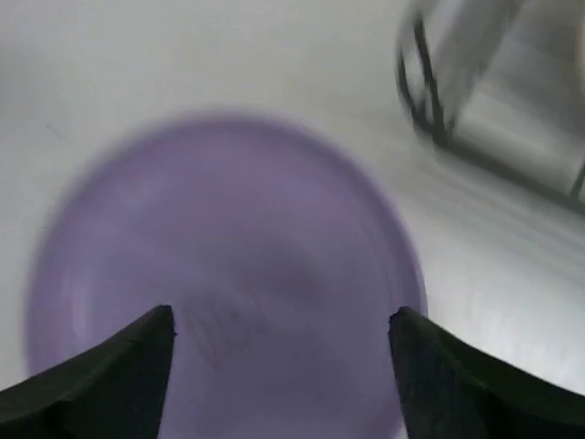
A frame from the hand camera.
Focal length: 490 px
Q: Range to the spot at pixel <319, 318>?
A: 234 mm.
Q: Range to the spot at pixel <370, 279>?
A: 232 mm.
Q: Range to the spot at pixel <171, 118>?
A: 264 mm.
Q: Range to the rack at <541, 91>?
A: 235 mm.
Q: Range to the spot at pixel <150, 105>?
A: 267 mm.
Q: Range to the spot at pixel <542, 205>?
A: 228 mm.
